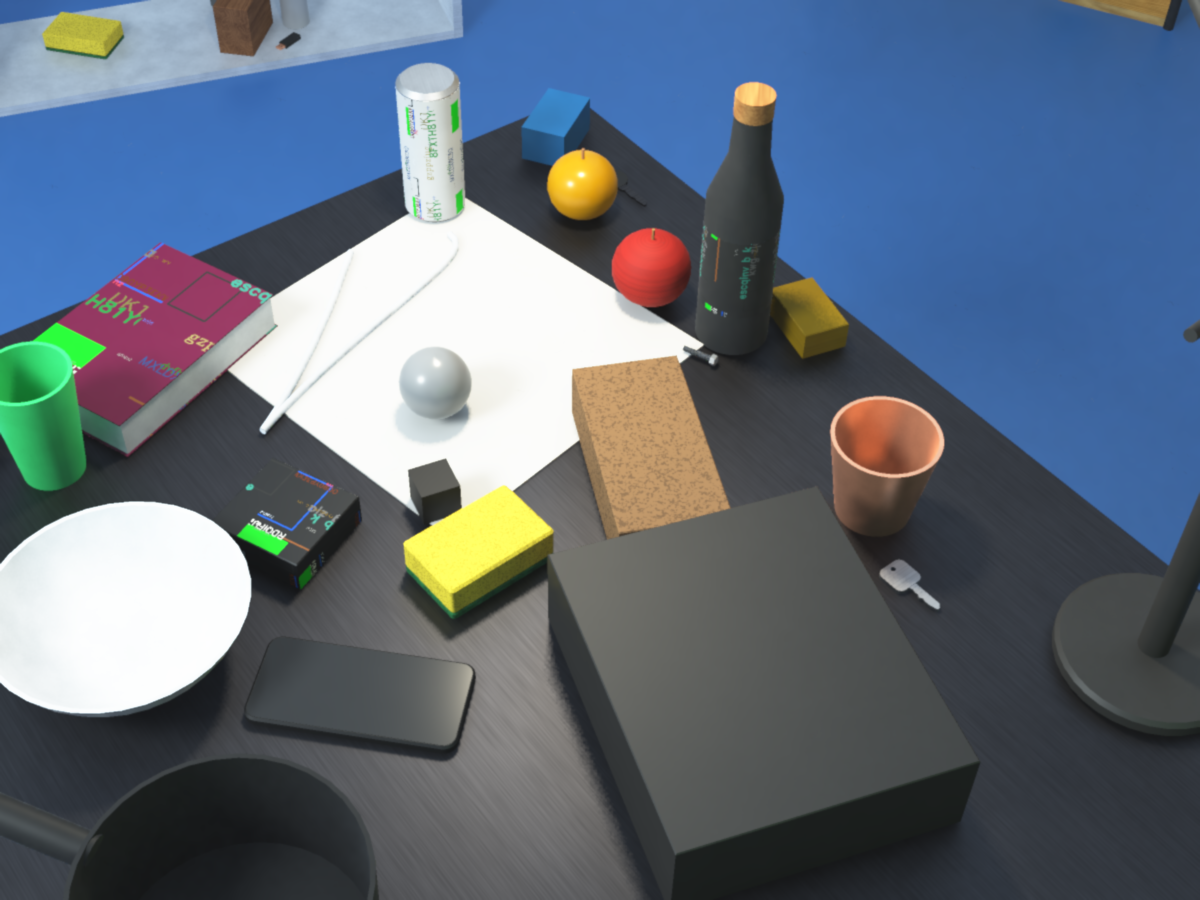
State how much farther from the camera pixel x=185, y=244 is than the block at pixel x=555, y=126. Report lengths in metres. Digits only.
=> 0.93
Of pixel x=709, y=771 and the box at pixel x=289, y=521, which has the smaller depth?
=> pixel x=709, y=771
From this vantage point, how far off is the bottle at pixel x=741, y=232 in metres? Digits only.
=> 1.26
